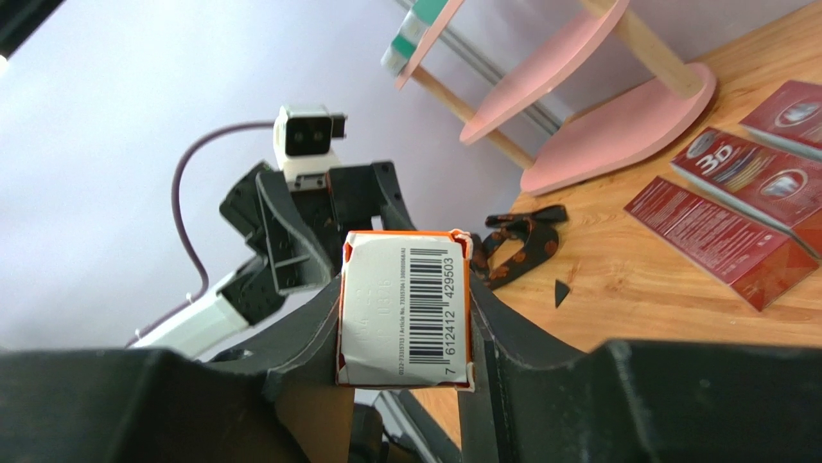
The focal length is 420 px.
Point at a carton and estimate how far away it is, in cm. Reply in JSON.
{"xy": [743, 251], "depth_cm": 33.8}
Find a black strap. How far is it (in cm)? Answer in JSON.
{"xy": [529, 227], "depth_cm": 69.6}
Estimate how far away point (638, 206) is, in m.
0.490
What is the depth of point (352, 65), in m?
0.900
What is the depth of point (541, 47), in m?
0.724
